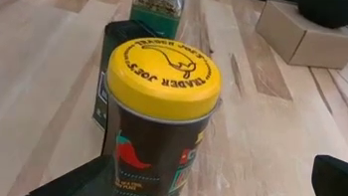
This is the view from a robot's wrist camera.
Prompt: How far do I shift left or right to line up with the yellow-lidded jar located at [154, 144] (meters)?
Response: 0.020 meters left, approximately.

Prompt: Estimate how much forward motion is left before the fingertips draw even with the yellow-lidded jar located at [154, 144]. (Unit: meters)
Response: Something like 0.026 meters.

